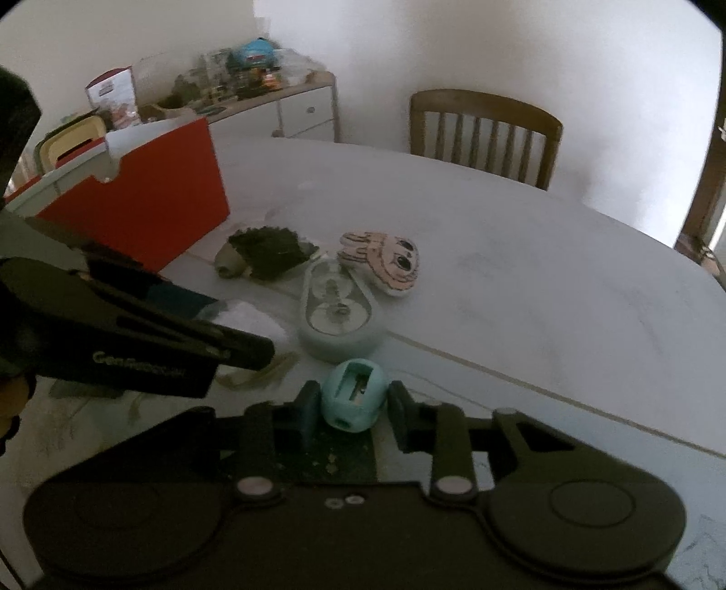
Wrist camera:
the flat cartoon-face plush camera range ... 215 millimeters.
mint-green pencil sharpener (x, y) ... (x=354, y=400)
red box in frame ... Yes.
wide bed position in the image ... Not in frame.
